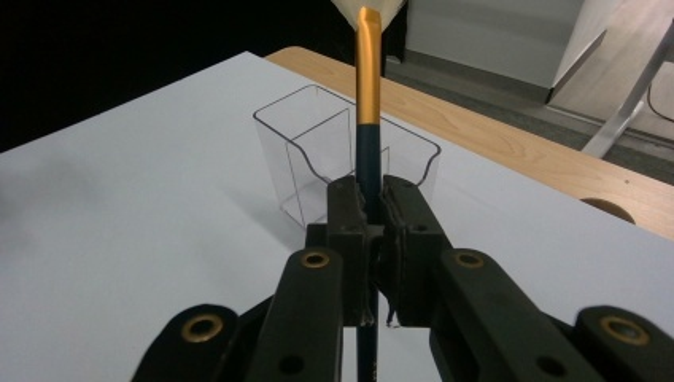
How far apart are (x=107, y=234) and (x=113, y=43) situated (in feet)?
2.319

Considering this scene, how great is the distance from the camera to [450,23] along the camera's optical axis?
1.639 m

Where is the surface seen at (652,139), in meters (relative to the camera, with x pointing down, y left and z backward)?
(-0.199, -1.227, -1.332)

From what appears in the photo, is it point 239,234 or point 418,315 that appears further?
point 239,234

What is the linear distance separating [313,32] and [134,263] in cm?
122.7

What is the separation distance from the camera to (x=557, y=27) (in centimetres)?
136.6

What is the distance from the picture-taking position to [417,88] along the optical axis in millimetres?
1716

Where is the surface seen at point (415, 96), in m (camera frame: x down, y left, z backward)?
(-0.132, -0.112, -0.486)

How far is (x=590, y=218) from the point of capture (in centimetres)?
29.1

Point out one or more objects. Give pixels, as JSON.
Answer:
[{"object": "paintbrush", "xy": [367, 126]}]

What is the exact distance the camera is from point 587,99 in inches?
61.41

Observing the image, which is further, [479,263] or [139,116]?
[139,116]

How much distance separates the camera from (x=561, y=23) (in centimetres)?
134.6

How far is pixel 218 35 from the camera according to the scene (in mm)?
1017

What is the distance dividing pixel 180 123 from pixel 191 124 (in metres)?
0.017

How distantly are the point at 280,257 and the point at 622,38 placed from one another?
2553 millimetres

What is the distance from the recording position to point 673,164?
1233mm

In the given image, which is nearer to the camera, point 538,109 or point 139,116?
point 139,116
